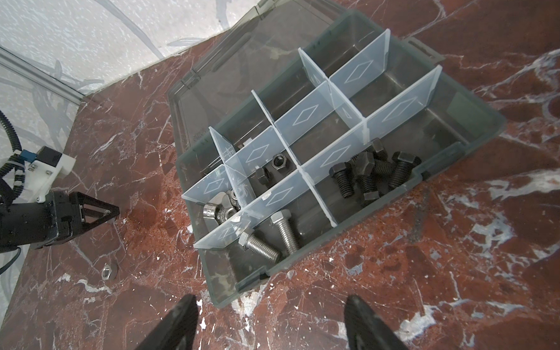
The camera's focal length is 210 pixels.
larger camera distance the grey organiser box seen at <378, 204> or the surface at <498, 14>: The surface at <498, 14>
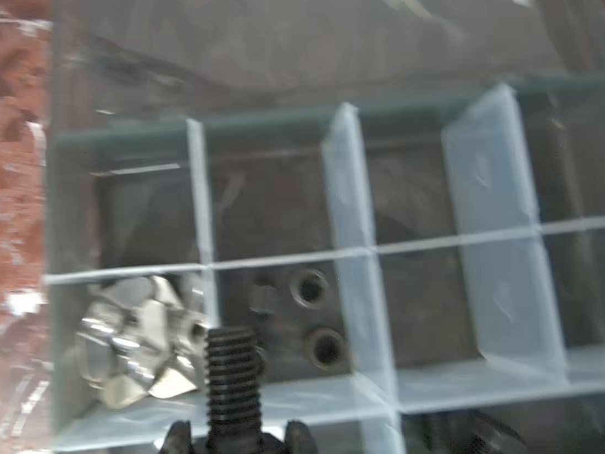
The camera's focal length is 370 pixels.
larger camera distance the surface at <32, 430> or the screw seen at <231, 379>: The surface at <32, 430>
